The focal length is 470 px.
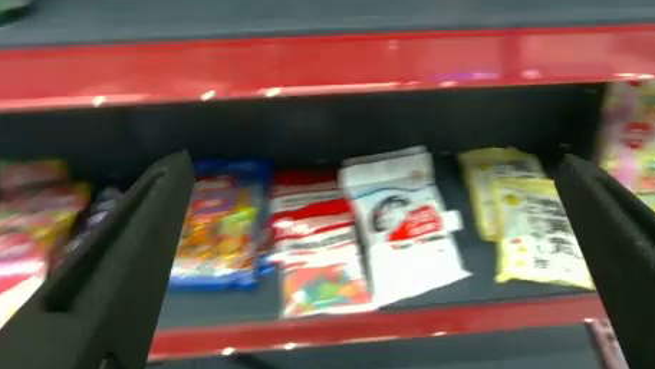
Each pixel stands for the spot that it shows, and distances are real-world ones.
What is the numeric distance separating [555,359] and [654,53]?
2.624 ft

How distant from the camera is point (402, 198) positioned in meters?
0.691

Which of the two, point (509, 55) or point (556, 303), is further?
point (556, 303)

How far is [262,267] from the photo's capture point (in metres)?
0.659

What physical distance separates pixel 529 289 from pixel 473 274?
3.05 inches

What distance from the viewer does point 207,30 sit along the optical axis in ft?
1.076

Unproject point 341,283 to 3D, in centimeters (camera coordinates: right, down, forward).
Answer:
(1.9, 13.5, 63.5)

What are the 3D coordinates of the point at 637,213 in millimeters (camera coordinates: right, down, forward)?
(66, 6, 98)

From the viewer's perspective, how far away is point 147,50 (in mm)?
324

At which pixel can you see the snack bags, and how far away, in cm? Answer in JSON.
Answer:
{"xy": [385, 234], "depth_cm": 66.0}

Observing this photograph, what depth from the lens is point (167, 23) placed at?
0.337 meters

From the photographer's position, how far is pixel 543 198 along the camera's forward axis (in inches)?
28.26

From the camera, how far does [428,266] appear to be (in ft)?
2.118

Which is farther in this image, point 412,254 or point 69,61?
point 412,254

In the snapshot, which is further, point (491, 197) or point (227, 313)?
point (491, 197)

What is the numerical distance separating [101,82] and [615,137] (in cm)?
59.5

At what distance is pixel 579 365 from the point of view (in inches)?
37.03

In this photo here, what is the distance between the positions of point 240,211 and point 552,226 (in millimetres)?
462
